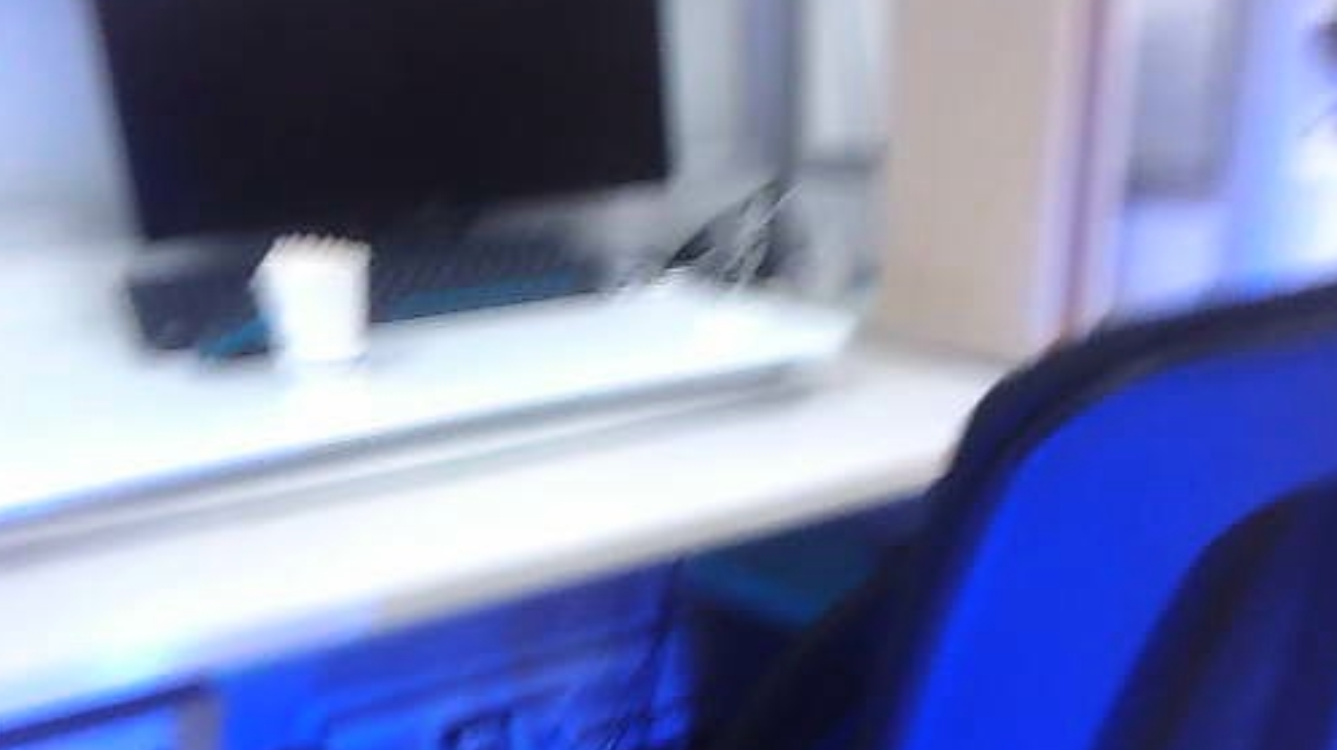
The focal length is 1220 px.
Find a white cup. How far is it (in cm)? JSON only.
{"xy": [316, 294], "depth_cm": 88.1}
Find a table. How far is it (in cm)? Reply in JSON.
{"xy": [221, 587], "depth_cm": 69.3}
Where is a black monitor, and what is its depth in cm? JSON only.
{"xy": [372, 33], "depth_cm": 104.7}
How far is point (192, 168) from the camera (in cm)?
103.2
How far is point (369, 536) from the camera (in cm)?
74.7
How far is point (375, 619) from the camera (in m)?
0.68
